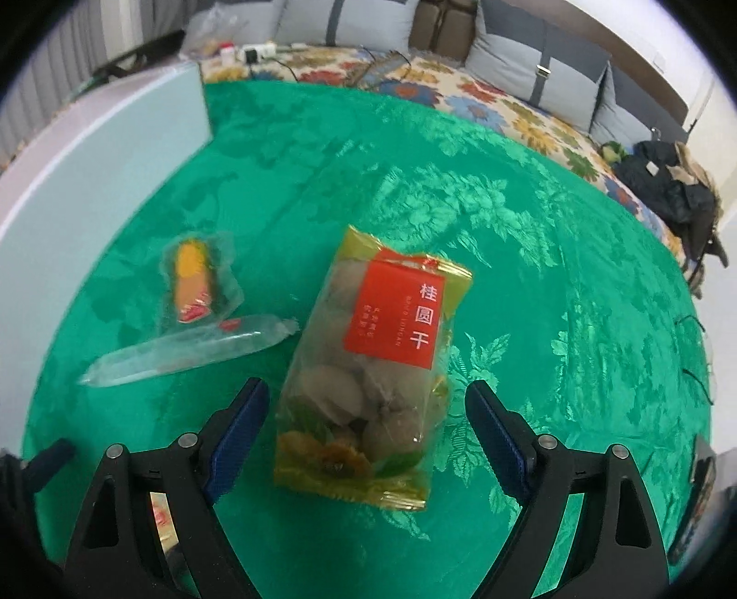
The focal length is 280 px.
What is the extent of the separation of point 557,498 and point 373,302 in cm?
9.3

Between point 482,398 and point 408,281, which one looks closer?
point 482,398

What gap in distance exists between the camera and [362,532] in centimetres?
11.1

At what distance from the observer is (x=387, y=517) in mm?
117

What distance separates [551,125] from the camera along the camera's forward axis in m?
0.646

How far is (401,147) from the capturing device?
0.264 m

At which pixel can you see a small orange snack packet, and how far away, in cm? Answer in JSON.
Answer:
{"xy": [195, 281], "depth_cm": 14.4}

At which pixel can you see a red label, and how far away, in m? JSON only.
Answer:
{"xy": [395, 313], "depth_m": 0.110}

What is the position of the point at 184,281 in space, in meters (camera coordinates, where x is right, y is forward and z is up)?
(-0.106, 0.143, 0.014)

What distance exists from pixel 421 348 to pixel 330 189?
0.550ft

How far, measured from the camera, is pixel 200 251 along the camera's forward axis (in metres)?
0.157

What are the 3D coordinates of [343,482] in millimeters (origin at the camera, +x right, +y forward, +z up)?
(-8, 99, -71)

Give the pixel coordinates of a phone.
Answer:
(695, 507)

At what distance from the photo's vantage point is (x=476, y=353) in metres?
0.166

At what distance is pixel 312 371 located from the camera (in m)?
0.100

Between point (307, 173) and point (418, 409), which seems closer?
point (418, 409)

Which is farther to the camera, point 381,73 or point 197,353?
point 381,73

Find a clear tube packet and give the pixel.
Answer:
(189, 350)

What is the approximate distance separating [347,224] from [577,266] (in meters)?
0.221

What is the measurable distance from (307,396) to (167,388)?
103 millimetres

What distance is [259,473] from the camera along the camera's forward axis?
4.74 inches
